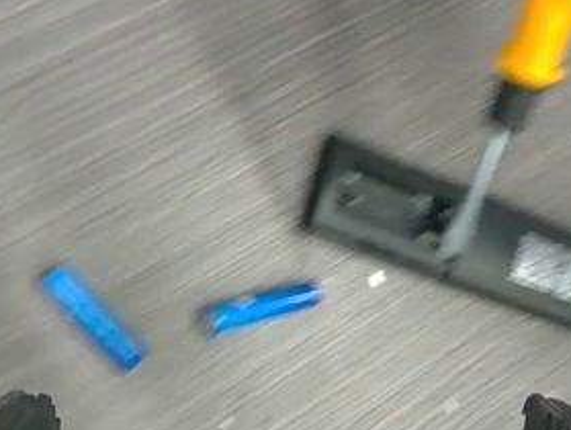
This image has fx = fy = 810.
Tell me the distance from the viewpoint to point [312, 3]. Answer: Its depth is about 31.3cm.
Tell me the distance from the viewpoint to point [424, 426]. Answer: Its depth is about 31.4cm.
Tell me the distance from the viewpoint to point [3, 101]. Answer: Its depth is about 27.1cm.
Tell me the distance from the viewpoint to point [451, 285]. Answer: Its depth is about 32.0cm.
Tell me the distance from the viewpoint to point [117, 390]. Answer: Its depth is about 27.4cm.
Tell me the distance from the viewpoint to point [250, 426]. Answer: Its depth is about 28.9cm.
